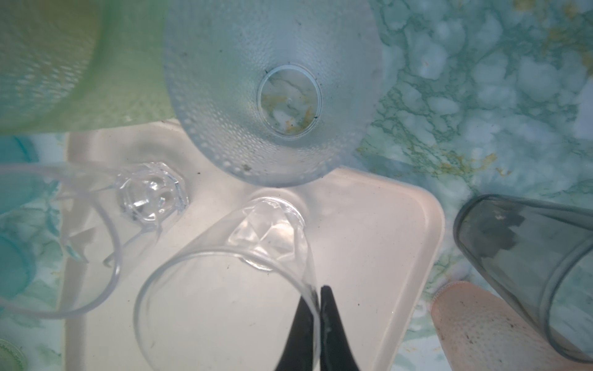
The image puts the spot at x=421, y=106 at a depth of 15.2 cm.
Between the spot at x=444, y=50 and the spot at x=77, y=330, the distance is 34.8 cm.
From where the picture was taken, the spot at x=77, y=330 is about 17.0 cm away.
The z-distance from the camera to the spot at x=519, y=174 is 16.8 cm.
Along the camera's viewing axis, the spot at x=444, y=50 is 14.5 cm out.
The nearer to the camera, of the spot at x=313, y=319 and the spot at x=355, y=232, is the spot at x=313, y=319.
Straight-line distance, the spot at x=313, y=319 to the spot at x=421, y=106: 14.8 cm.
